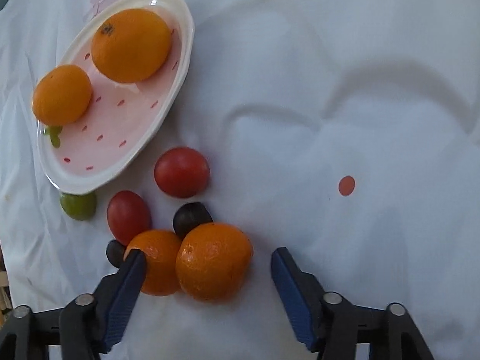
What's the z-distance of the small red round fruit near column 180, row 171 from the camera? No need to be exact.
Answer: 13 centimetres
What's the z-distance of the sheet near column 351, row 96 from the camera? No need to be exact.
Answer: 10 centimetres
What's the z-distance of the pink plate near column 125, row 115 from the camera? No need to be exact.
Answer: 18 centimetres
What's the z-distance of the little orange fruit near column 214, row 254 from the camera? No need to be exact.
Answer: 11 centimetres
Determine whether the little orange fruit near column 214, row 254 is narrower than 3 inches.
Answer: yes
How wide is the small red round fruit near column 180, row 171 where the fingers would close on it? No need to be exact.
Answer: 3 centimetres
